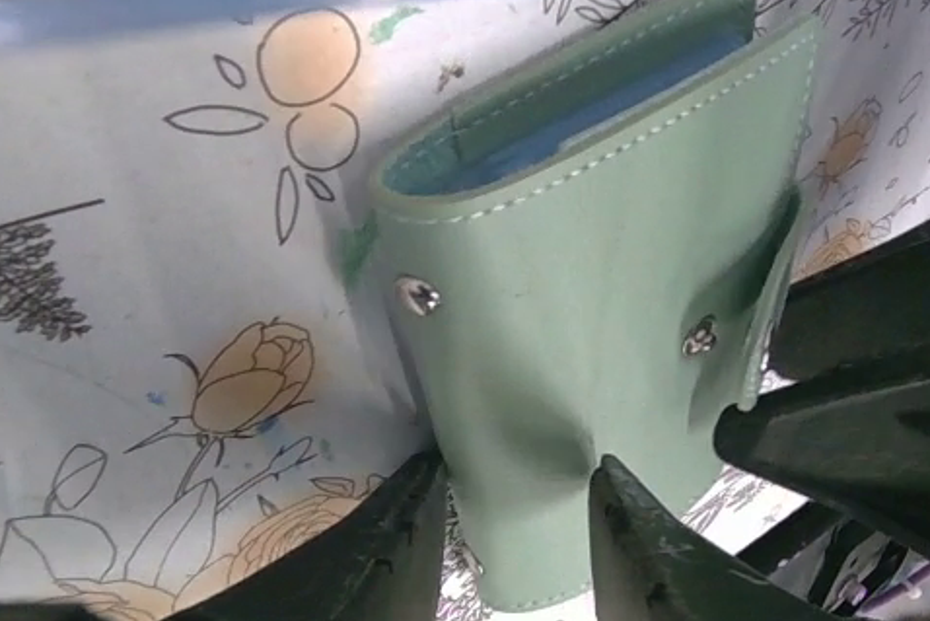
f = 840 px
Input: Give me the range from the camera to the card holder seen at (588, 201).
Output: About 0.115 m.
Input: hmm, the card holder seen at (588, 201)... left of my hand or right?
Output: Right.
